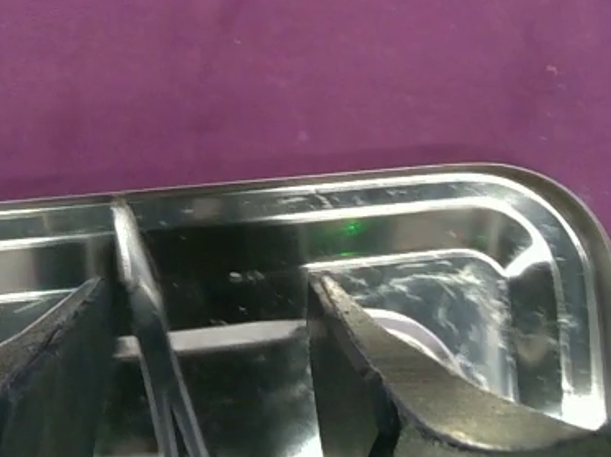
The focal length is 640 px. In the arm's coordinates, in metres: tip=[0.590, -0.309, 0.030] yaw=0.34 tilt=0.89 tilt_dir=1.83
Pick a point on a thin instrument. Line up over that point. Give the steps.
Thin instrument: at (141, 292)
Spot straight below the gripper: (210, 285)
Error right in the image ≈ -0.016 m
Error up in the image ≈ -0.002 m
Image right, in the arm's axes = (cos(yaw), sin(yaw)) = (cos(0.34), sin(0.34)) = (0.943, 0.333)
Image up, in the arm's axes = (-sin(yaw), cos(yaw)) = (-0.333, 0.943)
Move = error right × image right + error up × image up = -0.016 × (0.943, 0.333) + (-0.002) × (-0.333, 0.943) = (-0.014, -0.007) m
Target = tip + move = (0.590, -0.309) + (-0.014, -0.007) = (0.576, -0.316) m
Distance to move = √((-0.014)² + (-0.007)²) = 0.016 m
Lined up to begin with (within 0.02 m)? 0.016 < 0.02, so yes
